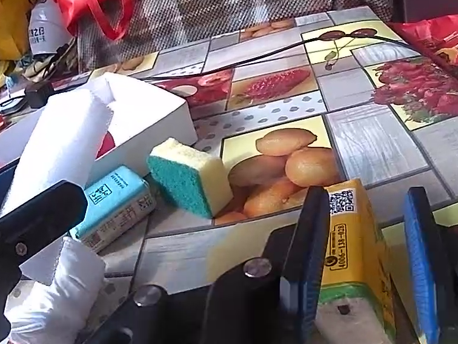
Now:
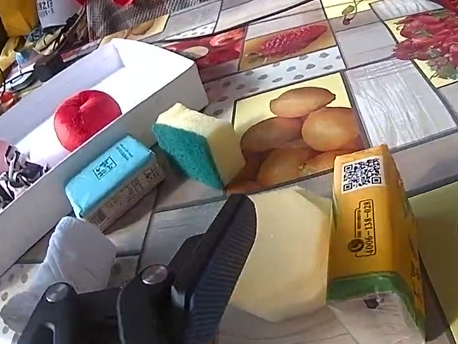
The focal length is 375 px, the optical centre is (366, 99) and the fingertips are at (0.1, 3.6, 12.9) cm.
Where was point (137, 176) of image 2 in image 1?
[131, 203]
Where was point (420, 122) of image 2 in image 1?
[394, 161]
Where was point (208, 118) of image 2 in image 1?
[199, 152]
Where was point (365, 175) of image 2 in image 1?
[340, 204]
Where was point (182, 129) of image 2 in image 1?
[175, 162]
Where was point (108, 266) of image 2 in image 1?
[104, 283]
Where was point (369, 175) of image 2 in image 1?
[344, 204]
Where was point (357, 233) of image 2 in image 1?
[331, 251]
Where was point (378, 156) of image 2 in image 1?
[352, 188]
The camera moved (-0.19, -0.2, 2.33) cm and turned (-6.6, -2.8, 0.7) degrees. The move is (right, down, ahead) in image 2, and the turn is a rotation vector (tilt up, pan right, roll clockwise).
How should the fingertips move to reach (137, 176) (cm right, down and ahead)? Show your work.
Same point in image 1: (131, 203)
Lens distortion: too large to triangulate
Estimated depth ~ 21.7 cm
Right of the camera ~ -15.6 cm
Down from the camera ~ 5.2 cm
Offset = (right, down, depth) - fingertips = (-15.6, 5.2, 21.7) - (0.1, 3.6, 12.9) = (-15.7, 1.6, 8.8) cm
Between the fingers? no
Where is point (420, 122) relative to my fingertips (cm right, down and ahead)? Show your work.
Same point in image 1: (394, 161)
Lens distortion: small
With the camera's turn undone = (394, 161) rotated by (6.6, 2.8, -0.7) degrees = (413, 117)
Disparity in x = 413 - 420 = -7 px, too small to triangulate
Estimated depth ~ 24.6 cm
Right of the camera = (x - centre x) * depth / focal length = (420 - 366) * 24.6 / 375 = 3.5 cm
Down from the camera = (y - centre y) * depth / focal length = (122 - 99) * 24.6 / 375 = 1.5 cm
Offset = (right, down, depth) - fingertips = (3.5, 1.5, 24.6) - (0.1, 3.6, 12.9) = (3.4, -2.1, 11.7) cm
Between the fingers? no
